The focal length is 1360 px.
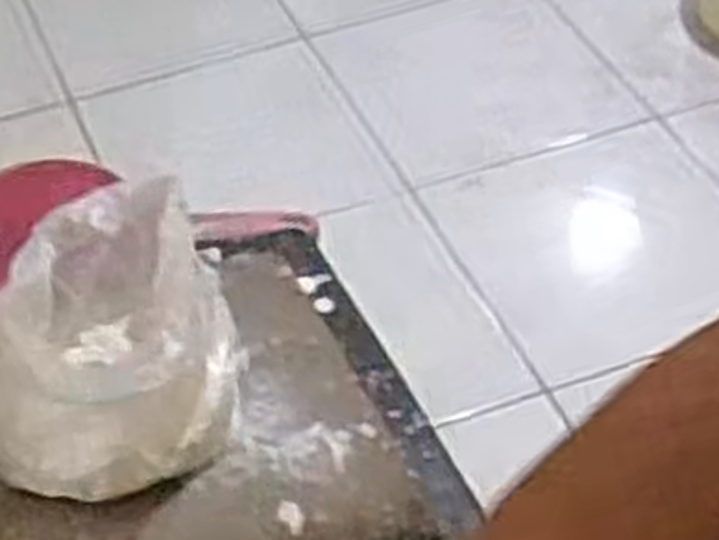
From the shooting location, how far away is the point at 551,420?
127.1cm

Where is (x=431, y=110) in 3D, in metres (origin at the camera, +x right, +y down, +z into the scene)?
(0.080, -0.183, 1.590)

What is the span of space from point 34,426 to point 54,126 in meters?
0.900

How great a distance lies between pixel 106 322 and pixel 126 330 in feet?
0.057

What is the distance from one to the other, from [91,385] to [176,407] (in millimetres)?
60

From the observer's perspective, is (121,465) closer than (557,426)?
Yes

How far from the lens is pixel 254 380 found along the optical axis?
762mm

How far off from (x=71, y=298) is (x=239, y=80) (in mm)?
866

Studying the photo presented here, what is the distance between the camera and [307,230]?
94.8 centimetres

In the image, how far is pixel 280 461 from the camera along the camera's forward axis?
2.375 feet

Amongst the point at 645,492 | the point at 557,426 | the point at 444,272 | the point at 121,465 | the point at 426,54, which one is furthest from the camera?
the point at 426,54

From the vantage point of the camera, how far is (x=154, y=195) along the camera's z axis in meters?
0.760

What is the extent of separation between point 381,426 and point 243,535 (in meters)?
0.111

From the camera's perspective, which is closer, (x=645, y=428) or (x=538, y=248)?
(x=645, y=428)

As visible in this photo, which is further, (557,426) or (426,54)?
(426,54)

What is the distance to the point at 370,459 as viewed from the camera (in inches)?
29.24

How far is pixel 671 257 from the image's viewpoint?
1.527 meters

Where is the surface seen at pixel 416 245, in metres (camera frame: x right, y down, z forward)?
(0.056, -0.025, 1.420)

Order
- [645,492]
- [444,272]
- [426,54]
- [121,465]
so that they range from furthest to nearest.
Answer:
[426,54] > [444,272] > [121,465] > [645,492]

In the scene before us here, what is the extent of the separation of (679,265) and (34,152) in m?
0.716

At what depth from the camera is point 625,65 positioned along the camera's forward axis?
61.92 inches

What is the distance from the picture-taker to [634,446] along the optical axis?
0.376 meters

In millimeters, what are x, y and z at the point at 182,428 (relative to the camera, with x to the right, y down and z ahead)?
(-92, 82, 698)
